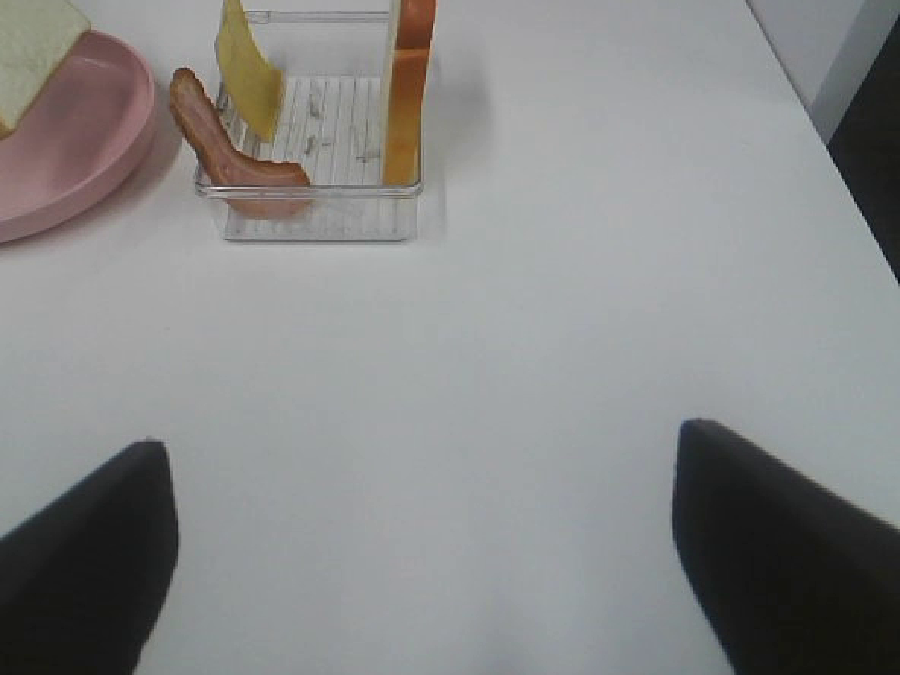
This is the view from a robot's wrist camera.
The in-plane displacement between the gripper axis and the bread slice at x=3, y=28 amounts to 0.232 metres to the left and 0.053 metres up.
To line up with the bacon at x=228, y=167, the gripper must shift left.
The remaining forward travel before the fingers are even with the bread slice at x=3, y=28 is 0.376 metres.
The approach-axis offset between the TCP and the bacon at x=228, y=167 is 0.349 metres.
